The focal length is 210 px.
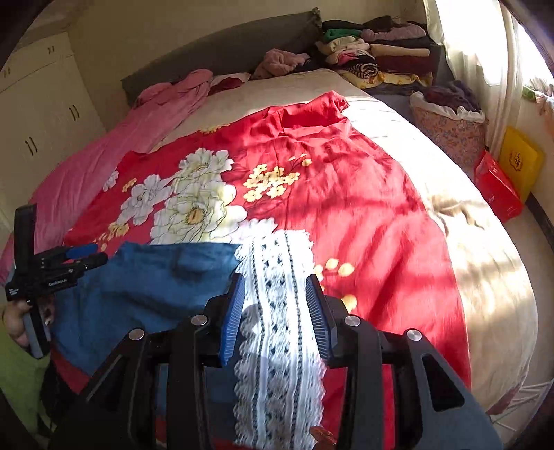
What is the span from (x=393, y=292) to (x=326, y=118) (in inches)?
16.43

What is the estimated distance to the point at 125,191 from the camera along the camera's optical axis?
1.416ft

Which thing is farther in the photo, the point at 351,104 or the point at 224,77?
the point at 224,77

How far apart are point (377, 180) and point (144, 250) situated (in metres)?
0.349

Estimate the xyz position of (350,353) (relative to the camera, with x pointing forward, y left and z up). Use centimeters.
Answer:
(6.3, -2.7, -4.5)

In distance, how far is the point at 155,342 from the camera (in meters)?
0.064

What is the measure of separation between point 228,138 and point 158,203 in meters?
0.226

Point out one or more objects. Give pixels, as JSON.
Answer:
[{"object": "basket", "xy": [446, 125]}, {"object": "bed", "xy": [485, 277]}, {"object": "lace-trimmed strip", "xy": [277, 311]}]

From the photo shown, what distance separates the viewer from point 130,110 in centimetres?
102.0

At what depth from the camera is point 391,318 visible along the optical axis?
0.141 meters

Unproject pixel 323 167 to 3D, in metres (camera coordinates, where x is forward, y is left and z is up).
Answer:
(0.314, -0.075, 0.094)

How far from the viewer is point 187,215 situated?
0.329 m

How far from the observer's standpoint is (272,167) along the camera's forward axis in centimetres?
36.9

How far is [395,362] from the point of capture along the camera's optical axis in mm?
61

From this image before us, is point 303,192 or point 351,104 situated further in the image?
point 351,104

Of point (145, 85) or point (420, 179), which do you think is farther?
point (145, 85)

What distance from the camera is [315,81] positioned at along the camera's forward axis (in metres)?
0.924

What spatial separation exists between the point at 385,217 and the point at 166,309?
0.276 metres
